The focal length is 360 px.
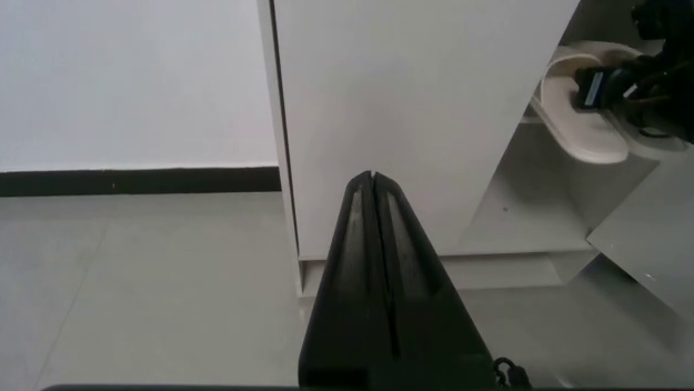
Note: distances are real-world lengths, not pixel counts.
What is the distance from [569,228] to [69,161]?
0.69 metres

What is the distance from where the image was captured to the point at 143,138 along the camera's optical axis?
0.50m

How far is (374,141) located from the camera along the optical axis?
0.925 ft

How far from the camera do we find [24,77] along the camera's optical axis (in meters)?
0.43

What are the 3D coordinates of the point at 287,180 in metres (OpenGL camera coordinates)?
(-0.050, 0.013, -0.302)

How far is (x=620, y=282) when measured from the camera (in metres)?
0.53

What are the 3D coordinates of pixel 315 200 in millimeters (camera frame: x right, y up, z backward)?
(-28, -4, -325)

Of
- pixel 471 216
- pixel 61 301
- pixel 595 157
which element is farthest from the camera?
pixel 61 301

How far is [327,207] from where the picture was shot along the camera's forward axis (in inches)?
13.16

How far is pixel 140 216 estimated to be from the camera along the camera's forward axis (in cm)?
54.4

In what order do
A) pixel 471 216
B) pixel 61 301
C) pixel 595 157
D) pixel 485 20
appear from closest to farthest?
pixel 485 20, pixel 595 157, pixel 471 216, pixel 61 301

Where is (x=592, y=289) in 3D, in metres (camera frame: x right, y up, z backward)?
(0.352, -0.135, -0.518)

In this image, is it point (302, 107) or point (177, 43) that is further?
point (177, 43)

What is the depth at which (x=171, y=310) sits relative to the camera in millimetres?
466

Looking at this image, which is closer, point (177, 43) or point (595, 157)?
point (595, 157)

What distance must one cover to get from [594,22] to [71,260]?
745 millimetres

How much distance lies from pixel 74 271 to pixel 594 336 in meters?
0.71

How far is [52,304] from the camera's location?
464mm

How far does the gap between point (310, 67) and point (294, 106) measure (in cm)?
3.1

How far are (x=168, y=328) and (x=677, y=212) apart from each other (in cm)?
57.3

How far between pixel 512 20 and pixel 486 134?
0.09 meters

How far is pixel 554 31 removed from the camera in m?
0.23

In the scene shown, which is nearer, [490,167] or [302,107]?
[302,107]
